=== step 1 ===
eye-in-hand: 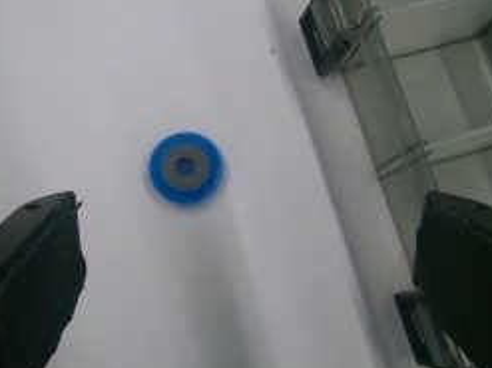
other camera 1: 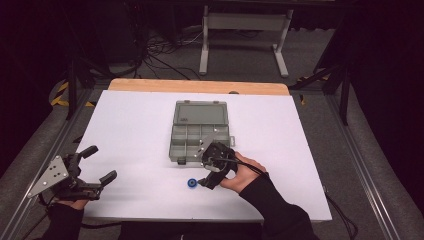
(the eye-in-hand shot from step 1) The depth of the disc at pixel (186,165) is 17.0 cm.
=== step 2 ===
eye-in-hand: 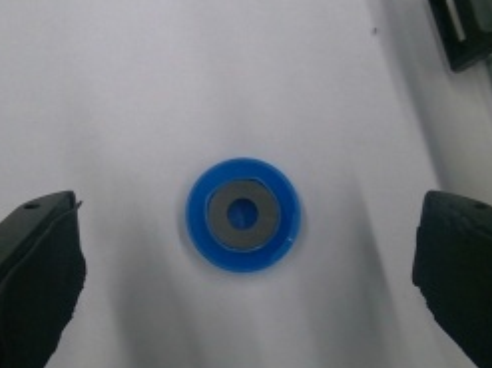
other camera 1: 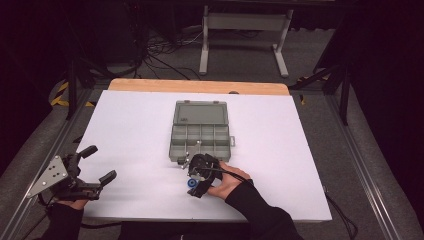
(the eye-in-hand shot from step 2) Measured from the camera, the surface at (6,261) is 6.2 cm away.
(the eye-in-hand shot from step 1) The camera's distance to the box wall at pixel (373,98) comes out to 16.0 cm.
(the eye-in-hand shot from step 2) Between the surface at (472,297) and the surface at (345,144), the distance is 5.5 cm.
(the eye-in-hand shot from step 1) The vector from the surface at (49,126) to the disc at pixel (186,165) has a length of 6.1 cm.
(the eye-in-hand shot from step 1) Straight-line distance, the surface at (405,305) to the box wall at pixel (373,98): 7.6 cm.
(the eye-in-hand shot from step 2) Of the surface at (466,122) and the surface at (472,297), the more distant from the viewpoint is the surface at (466,122).
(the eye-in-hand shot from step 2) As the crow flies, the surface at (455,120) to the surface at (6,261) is 11.5 cm.
